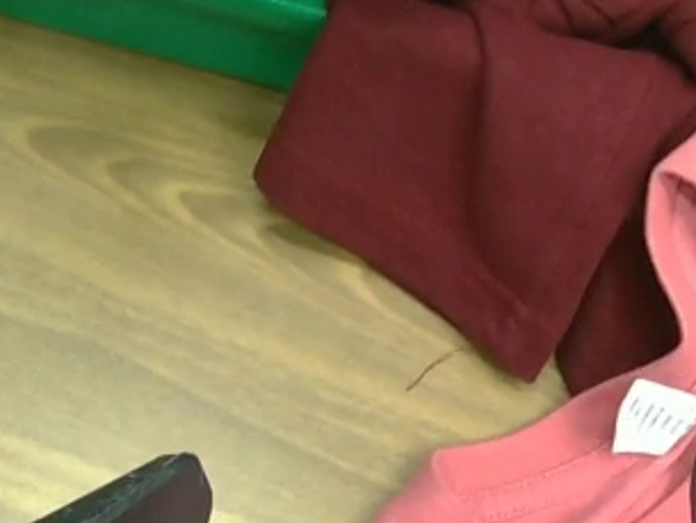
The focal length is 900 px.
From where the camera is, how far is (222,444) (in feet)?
0.890

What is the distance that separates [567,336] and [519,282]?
1.11 inches

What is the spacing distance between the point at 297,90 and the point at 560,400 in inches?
5.04

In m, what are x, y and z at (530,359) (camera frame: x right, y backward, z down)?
(0.059, -0.283, 0.032)

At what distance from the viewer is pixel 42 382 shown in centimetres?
27.3

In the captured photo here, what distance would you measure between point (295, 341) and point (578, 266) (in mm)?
92

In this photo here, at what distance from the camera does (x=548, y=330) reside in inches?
10.93

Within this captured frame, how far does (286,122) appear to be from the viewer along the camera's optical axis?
27.7 cm

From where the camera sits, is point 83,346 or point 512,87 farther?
point 83,346

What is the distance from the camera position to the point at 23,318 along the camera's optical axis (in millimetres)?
281

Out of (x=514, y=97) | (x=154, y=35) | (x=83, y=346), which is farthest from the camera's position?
(x=154, y=35)

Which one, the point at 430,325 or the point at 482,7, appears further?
the point at 430,325

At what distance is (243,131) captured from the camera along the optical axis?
31.7cm

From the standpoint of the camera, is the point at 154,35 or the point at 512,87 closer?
the point at 512,87

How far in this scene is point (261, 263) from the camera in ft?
0.976

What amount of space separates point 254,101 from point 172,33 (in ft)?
0.112

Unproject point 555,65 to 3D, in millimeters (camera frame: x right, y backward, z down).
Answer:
(60, -261, -56)

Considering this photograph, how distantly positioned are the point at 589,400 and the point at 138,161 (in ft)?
0.541

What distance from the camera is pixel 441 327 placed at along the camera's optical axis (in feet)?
0.971

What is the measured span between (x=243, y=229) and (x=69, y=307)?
2.29 inches

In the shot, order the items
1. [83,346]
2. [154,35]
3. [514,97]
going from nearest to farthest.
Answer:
1. [514,97]
2. [83,346]
3. [154,35]

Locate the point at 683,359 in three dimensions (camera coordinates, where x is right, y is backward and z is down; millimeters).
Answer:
(108, -276, 31)

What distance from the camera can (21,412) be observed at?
26.9 centimetres
